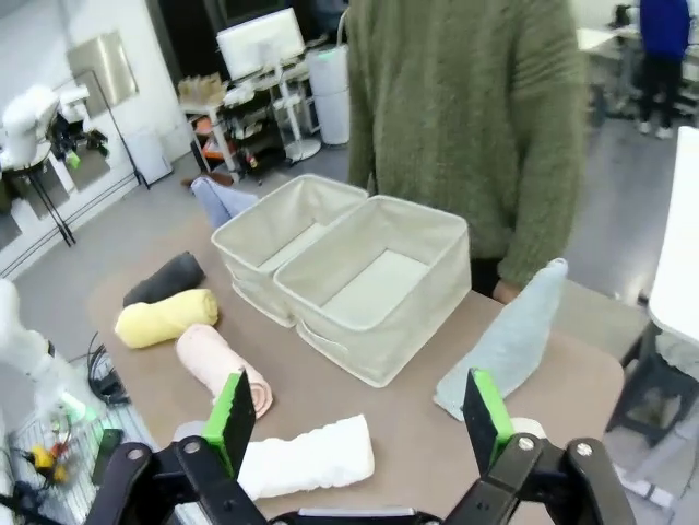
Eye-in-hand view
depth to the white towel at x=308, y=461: 0.46 m
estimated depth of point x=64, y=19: 2.53 m
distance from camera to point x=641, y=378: 1.04 m
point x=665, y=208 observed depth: 2.06 m
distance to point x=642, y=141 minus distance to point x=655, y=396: 1.58 m
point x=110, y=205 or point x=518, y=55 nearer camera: point x=518, y=55
